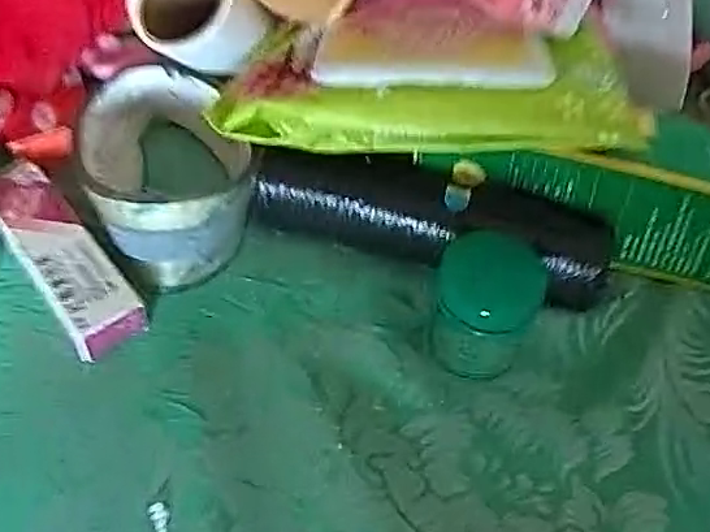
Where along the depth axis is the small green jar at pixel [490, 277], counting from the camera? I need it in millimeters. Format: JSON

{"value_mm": 294}

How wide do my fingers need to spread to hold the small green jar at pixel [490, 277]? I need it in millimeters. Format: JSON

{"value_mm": 39}

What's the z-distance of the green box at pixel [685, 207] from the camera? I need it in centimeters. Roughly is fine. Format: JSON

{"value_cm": 31}

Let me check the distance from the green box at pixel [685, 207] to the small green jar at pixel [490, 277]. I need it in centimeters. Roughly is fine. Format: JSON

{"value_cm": 11}

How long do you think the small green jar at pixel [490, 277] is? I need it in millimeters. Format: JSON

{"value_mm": 57}

